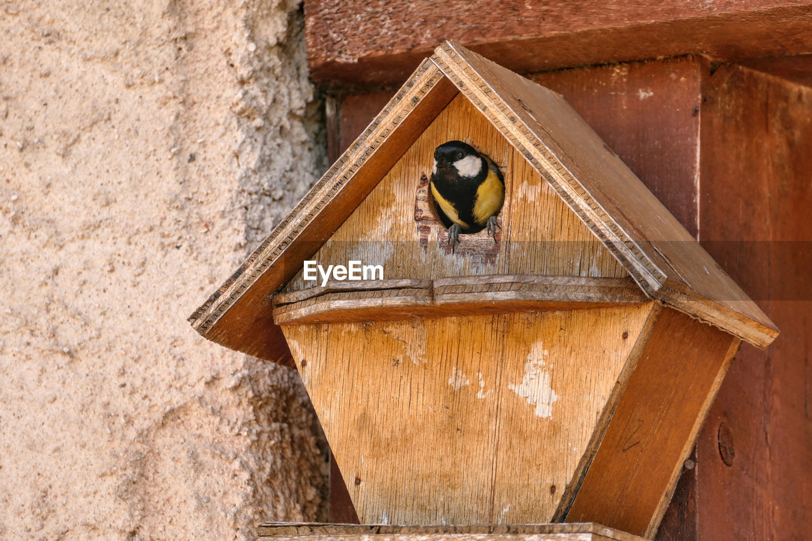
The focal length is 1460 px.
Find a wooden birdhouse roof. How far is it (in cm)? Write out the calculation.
Pixel: (542, 151)
Edges: (275, 228), (660, 204)
Span in the image = sqrt((660 - 275)^2 + (228 - 204)^2) = 386 px
Physical span ≈ 18.5 cm
Depth = focal length * physical span / span in the image = 1460 * 18.5 / 386 = 70.0 cm
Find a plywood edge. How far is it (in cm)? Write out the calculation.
Pixel: (455, 297)
Edges: (274, 310), (641, 291)
Span in the image = sqrt((641 - 274)^2 + (310 - 291)^2) = 367 px
Physical span ≈ 16.8 cm
Depth = focal length * physical span / span in the image = 1460 * 16.8 / 367 = 66.8 cm
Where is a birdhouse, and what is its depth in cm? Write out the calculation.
Pixel: (490, 314)
Edges: (292, 213), (701, 420)
Span in the image = sqrt((701 - 292)^2 + (420 - 213)^2) = 458 px
Physical span ≈ 22.1 cm
Depth = focal length * physical span / span in the image = 1460 * 22.1 / 458 = 70.4 cm
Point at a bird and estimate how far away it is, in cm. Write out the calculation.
Pixel: (466, 189)
Edges: (455, 141), (476, 232)
Span in the image = sqrt((476 - 455)^2 + (232 - 141)^2) = 93 px
Physical span ≈ 4.6 cm
Depth = focal length * physical span / span in the image = 1460 * 4.6 / 93 = 72.2 cm
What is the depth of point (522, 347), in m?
0.69
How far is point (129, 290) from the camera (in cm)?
81.8
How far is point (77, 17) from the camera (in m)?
0.84
